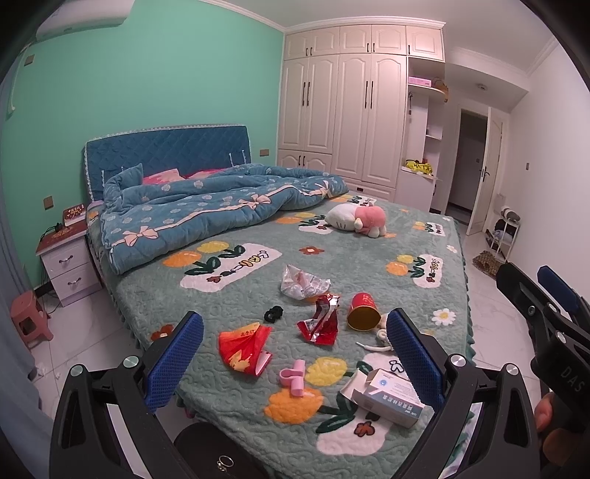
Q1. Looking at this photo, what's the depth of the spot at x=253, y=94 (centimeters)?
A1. 216.7 cm

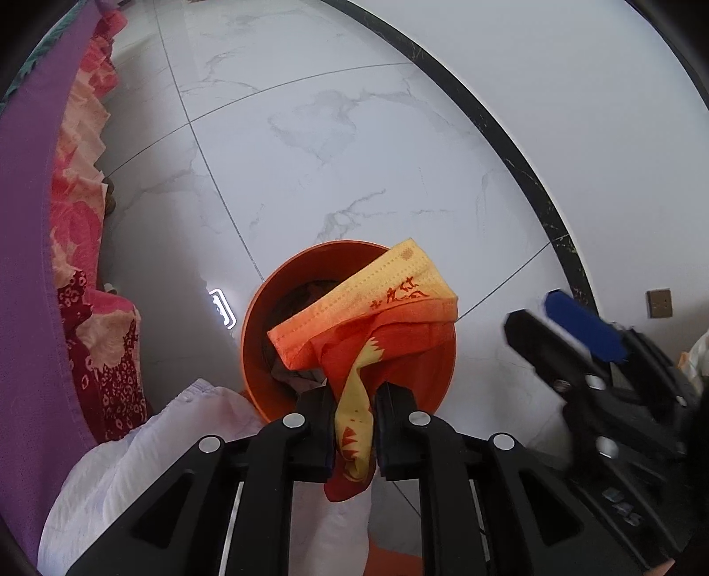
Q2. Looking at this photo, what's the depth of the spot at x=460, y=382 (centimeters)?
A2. 57.6 cm

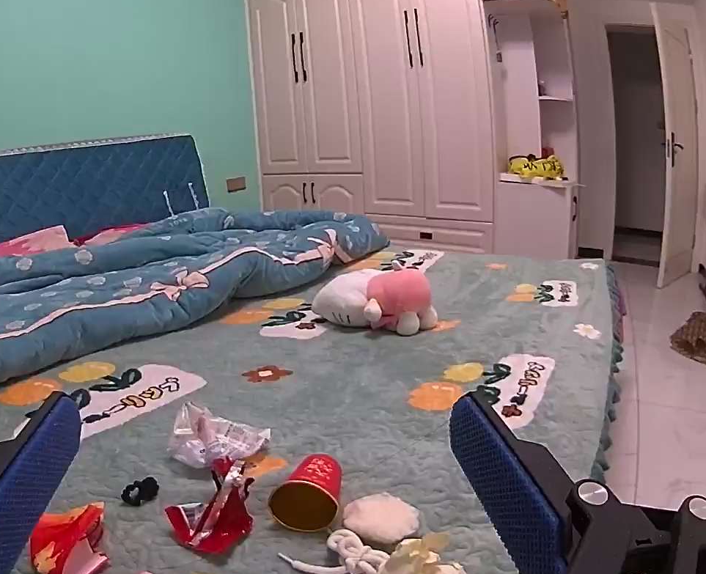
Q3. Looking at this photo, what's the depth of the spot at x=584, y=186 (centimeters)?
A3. 340.2 cm

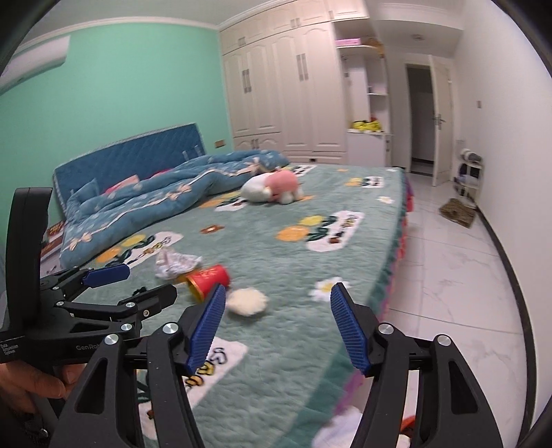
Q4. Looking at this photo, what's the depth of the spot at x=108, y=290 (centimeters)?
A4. 45.1 cm

